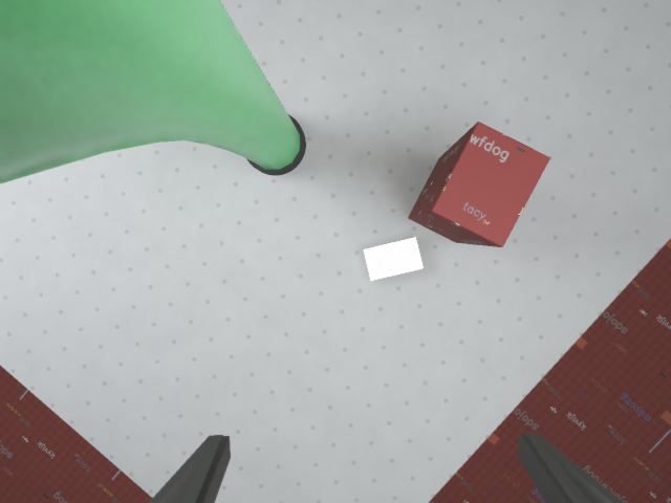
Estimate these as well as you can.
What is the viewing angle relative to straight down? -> 4°
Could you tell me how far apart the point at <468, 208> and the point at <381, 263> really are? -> 9.2 inches
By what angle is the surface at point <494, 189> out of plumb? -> 90°
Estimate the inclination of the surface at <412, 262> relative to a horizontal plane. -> 0°
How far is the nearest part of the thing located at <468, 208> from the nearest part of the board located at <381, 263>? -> 0.7 inches
